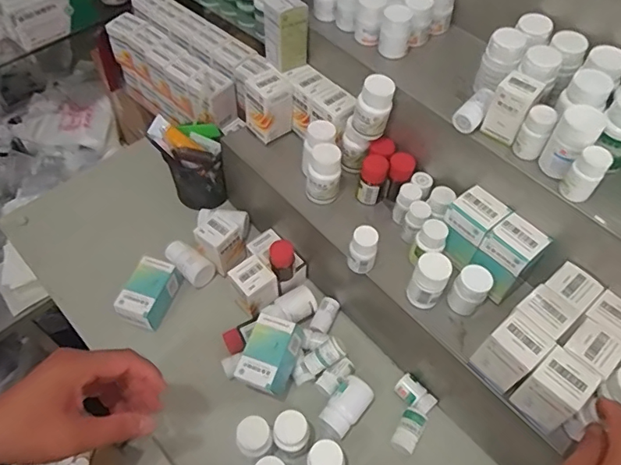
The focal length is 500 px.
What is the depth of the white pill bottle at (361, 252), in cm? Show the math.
Endpoints: (367, 225), (358, 274)
Real size ~ 5.1 cm
Size in pixels = sqrt((367 - 358)**2 + (274 - 225)**2) = 50 px
Distance = focal length * real size / size in pixels = 500 * 5.1 / 50 = 51.0 cm
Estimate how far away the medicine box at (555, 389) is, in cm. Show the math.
Endpoints: (582, 362), (530, 420)
Real size ~ 6.6 cm
Size in pixels = sqrt((582 - 530)**2 + (420 - 362)**2) = 78 px
Distance = focal length * real size / size in pixels = 500 * 6.6 / 78 = 42.3 cm
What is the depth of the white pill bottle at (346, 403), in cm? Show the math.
Endpoints: (367, 383), (328, 435)
Real size ~ 7.2 cm
Size in pixels = sqrt((367 - 328)**2 + (435 - 383)**2) = 65 px
Distance = focal length * real size / size in pixels = 500 * 7.2 / 65 = 55.4 cm
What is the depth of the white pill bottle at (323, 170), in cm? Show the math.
Endpoints: (328, 142), (319, 204)
Real size ~ 7.1 cm
Size in pixels = sqrt((328 - 319)**2 + (204 - 142)**2) = 63 px
Distance = focal length * real size / size in pixels = 500 * 7.1 / 63 = 56.3 cm
